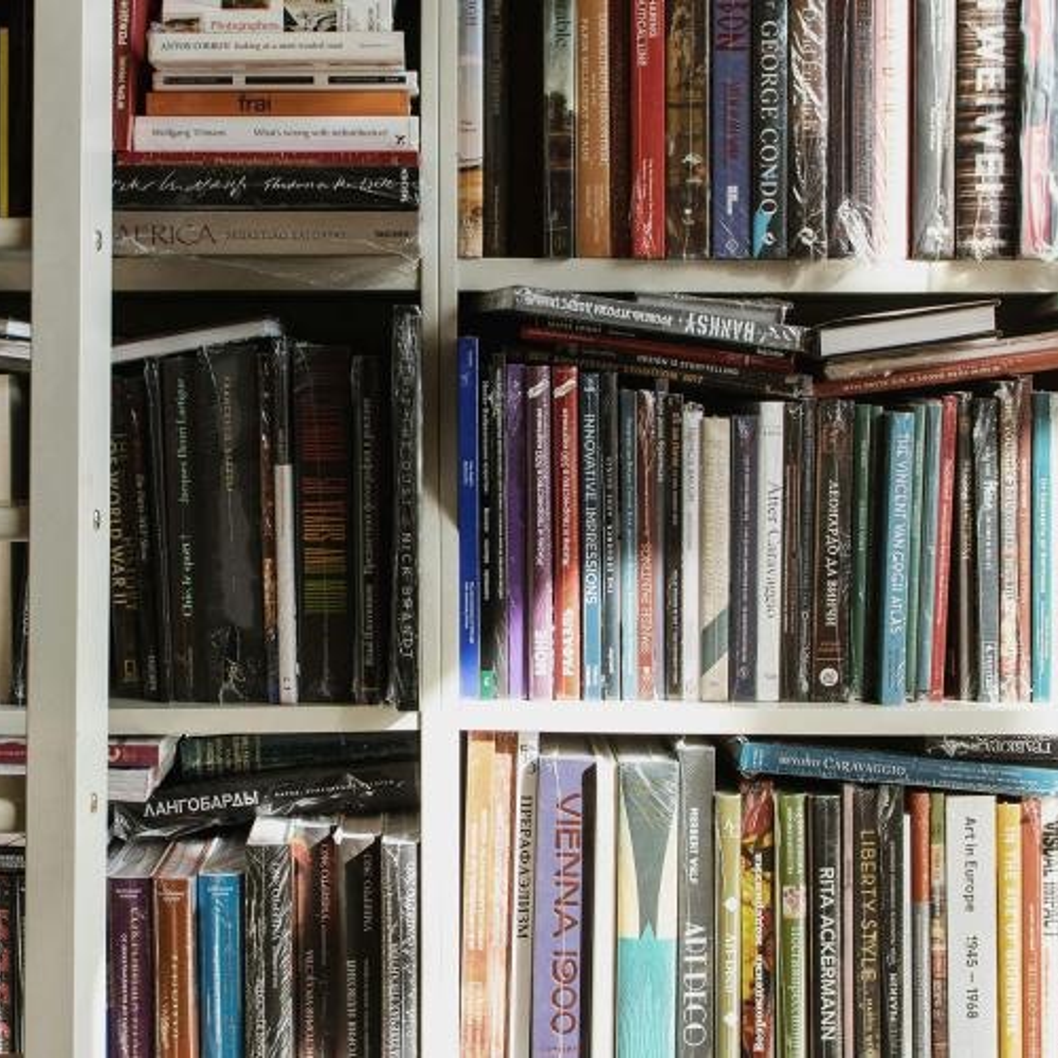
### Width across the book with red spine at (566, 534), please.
0.02 meters

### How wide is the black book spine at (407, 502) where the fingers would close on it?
0.02 meters

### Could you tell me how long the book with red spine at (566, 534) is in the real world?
0.29 meters

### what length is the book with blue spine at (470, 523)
0.31 meters

